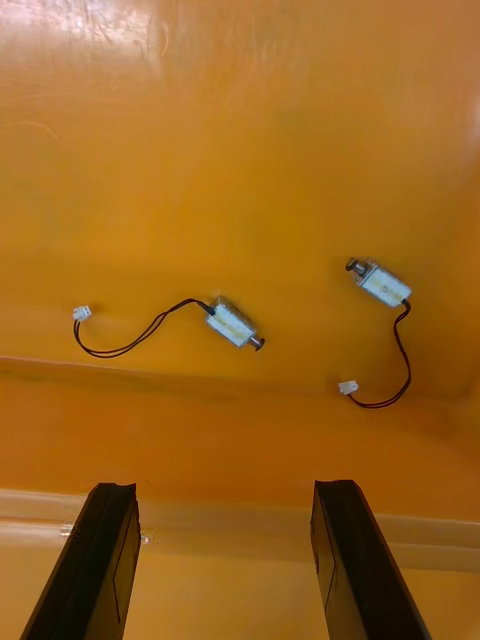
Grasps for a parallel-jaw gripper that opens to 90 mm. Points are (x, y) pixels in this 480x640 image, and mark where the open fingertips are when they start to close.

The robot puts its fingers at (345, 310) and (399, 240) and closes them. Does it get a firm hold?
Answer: Yes

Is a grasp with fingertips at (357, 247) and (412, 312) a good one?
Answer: No

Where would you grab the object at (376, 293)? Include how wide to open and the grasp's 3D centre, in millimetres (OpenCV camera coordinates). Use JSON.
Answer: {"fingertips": [[348, 308], [400, 245]], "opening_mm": 34, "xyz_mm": [60, -14, 166]}

